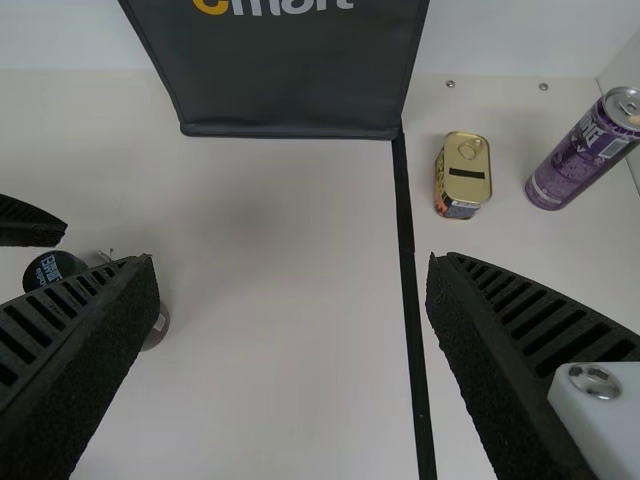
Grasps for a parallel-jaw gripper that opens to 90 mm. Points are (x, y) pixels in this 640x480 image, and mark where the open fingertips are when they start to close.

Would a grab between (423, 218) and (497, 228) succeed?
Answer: No

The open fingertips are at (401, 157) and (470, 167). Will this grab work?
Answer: No

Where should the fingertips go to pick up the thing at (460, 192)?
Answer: [[423, 170], [493, 188]]

